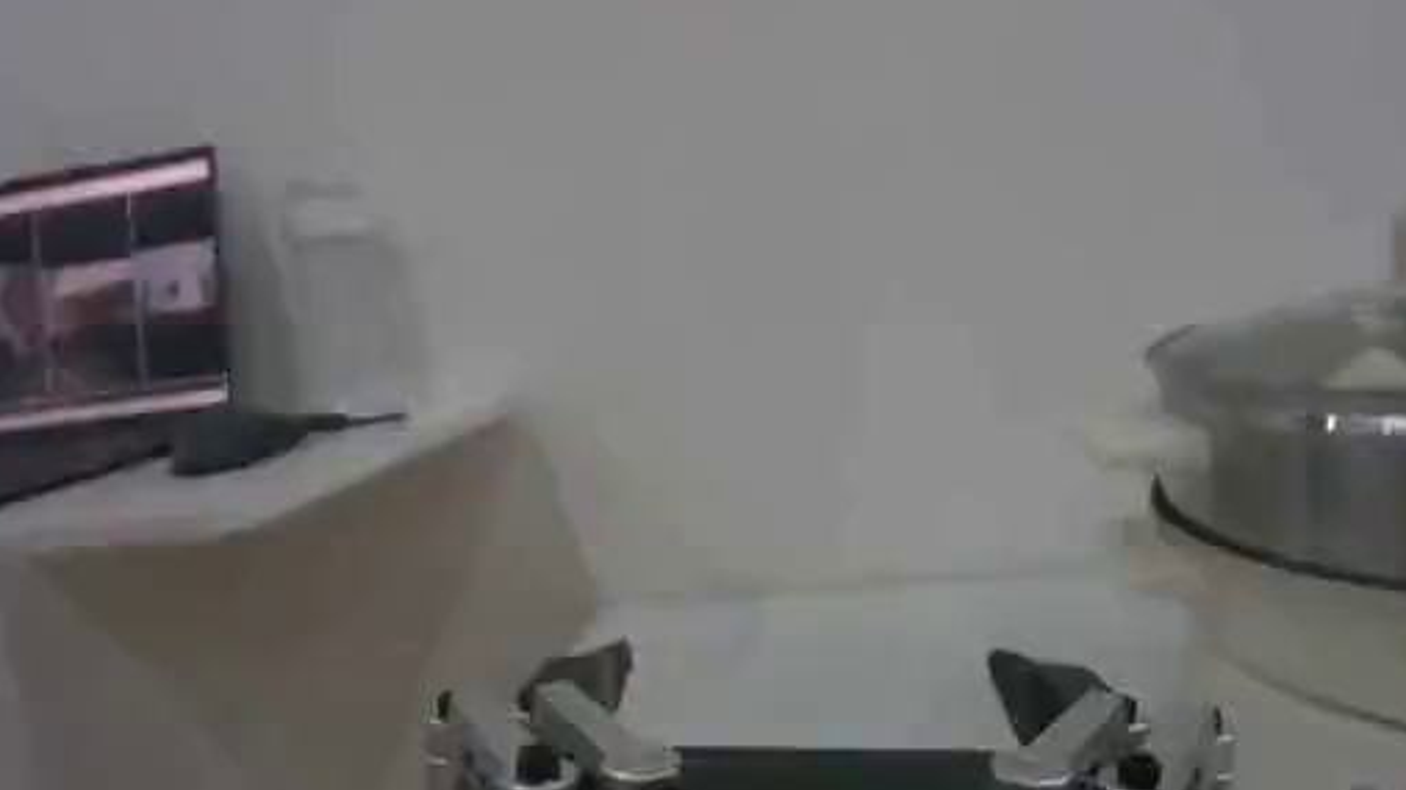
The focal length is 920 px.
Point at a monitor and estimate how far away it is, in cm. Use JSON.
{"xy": [65, 300], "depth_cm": 86.2}
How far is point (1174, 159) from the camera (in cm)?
70.2
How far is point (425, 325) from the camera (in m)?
0.849
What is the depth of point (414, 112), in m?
0.809
